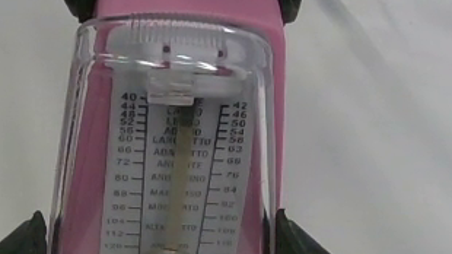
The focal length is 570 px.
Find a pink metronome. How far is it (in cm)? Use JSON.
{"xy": [166, 196], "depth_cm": 13.8}
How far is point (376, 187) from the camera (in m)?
0.345
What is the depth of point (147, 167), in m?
0.133
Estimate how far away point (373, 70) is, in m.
0.413
